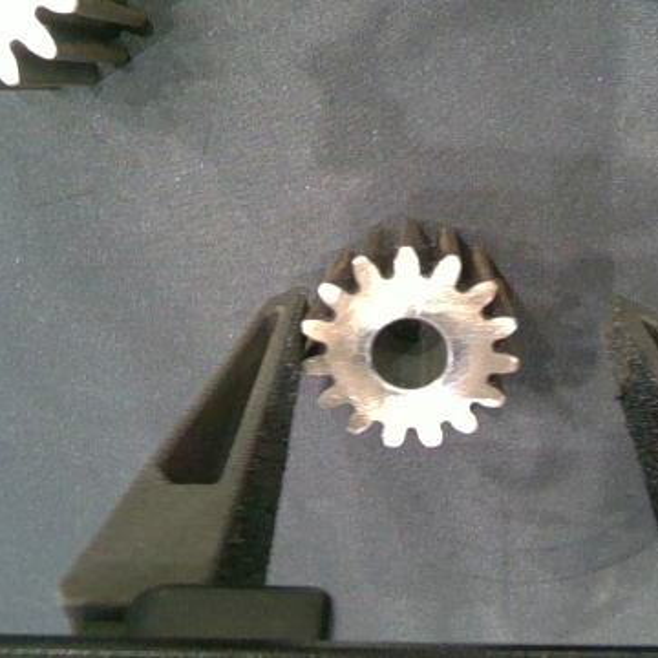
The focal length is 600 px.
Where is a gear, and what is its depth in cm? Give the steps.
Location: (401, 390)
Opposite edges: (320, 376), (509, 298)
Span in the image = sqrt((509 - 320)^2 + (376 - 298)^2) = 204 px
Actual span: about 3.9 cm
Distance = focal length * actual span / span in the image = 600 * 3.9 / 204 = 11.5 cm
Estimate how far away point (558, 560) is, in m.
0.16
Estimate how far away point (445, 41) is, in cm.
11.2
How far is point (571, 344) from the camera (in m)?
0.14
